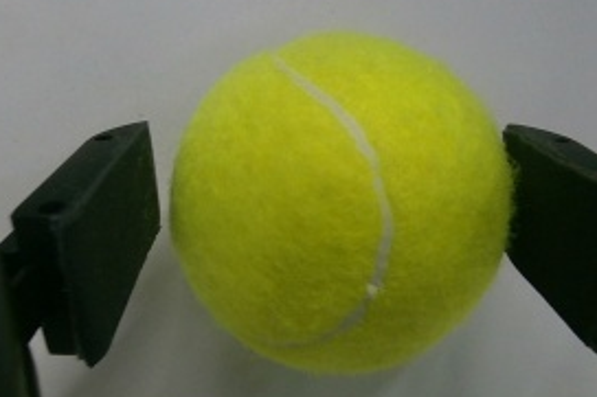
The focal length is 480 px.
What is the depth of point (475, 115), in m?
0.074
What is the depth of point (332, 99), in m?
0.070
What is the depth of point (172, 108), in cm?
13.3
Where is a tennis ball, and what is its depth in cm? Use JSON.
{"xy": [341, 180], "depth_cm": 6.7}
